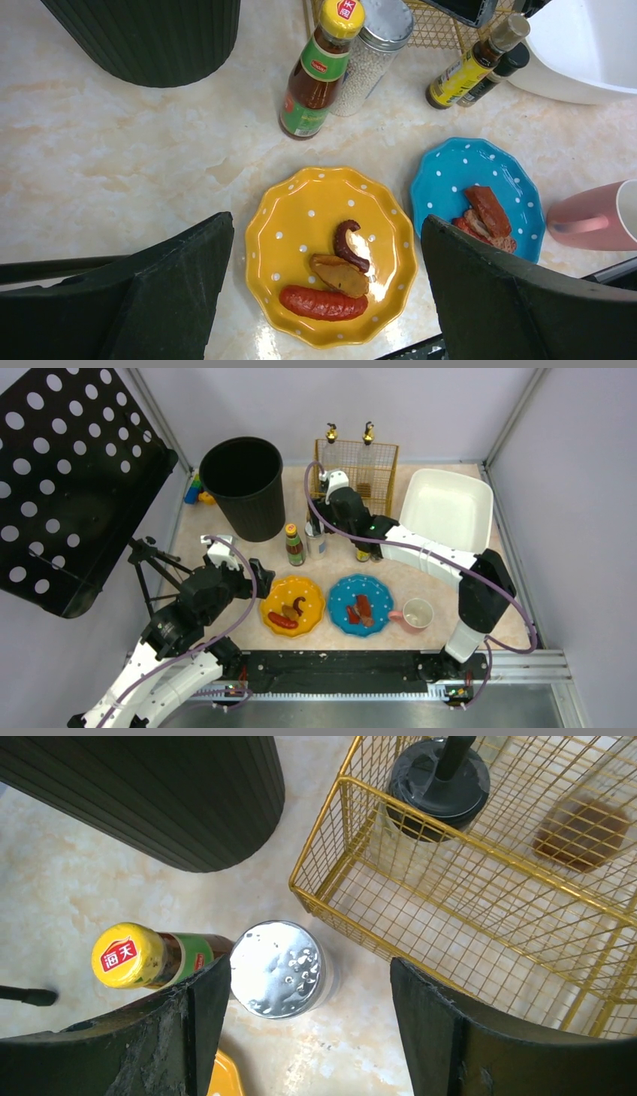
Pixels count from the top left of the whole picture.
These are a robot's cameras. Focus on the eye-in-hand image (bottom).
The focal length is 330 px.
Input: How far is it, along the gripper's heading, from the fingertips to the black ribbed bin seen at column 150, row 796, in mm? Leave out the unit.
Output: 121
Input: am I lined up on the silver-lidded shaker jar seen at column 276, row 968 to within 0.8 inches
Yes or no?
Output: No.
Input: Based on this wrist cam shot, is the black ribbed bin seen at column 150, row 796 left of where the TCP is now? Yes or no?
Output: Yes.
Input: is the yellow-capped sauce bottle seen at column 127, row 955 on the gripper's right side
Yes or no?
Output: No.
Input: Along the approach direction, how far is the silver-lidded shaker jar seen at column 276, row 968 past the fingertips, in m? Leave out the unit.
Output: 0.017
